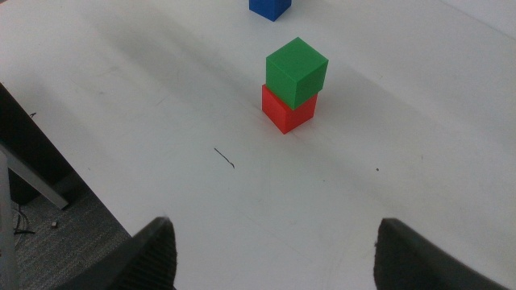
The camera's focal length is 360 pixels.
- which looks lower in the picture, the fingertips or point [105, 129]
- In the picture, the fingertips appear lower than point [105, 129].
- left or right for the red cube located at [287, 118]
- From what I can see, right.
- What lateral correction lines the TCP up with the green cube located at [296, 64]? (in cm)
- I'd say 3.4cm right.
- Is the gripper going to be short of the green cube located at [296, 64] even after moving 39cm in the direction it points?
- no
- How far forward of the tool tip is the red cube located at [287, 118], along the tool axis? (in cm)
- Roughly 33.1cm ahead of the tips.
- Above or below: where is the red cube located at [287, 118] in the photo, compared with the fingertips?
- The red cube located at [287, 118] appears above the fingertips in the photo.
